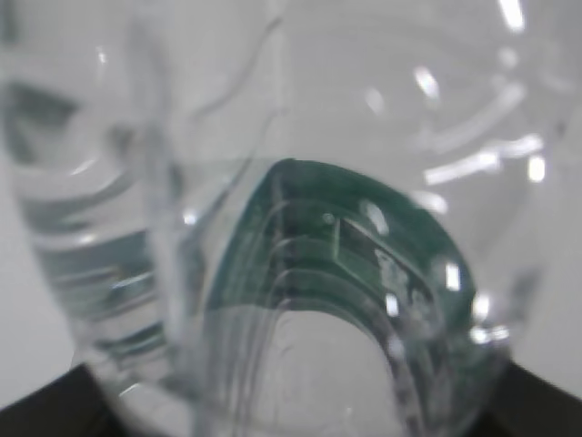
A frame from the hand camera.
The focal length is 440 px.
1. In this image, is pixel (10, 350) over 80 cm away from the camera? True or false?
False.
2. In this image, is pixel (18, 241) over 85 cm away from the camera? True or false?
False.
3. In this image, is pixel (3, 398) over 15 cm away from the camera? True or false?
True.
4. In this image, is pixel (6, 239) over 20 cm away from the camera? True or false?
True.
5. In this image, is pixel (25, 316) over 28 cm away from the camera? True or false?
True.
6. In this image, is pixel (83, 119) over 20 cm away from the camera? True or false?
True.
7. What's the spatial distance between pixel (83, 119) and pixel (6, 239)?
11.5 cm.
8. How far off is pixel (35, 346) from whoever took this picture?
38.6 cm.
